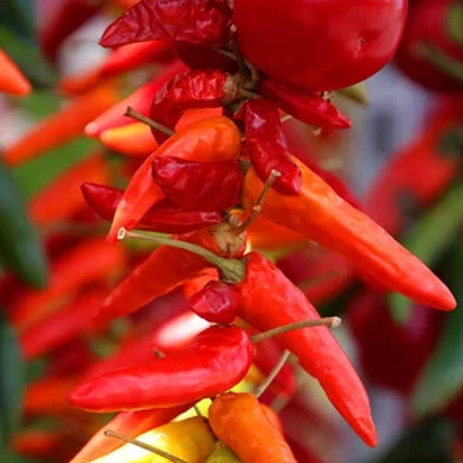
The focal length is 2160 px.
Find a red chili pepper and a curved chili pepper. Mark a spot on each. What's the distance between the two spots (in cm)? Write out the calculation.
Red chili pepper: pixel (173, 375), depth ~ 69.1 cm
Curved chili pepper: pixel (350, 237), depth ~ 72.0 cm
Offset in the image plane ~ 7.5 cm
Depth offset = 72.0 - 69.1 = 2.9 cm
Straight-line distance = sqrt(offset in the image plane**2 + depth offset**2) = sqrt(7.5**2 + 2.9**2) = 8.0 cm
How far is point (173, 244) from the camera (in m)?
0.71
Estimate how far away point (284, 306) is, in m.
0.73
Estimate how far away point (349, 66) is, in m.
0.70
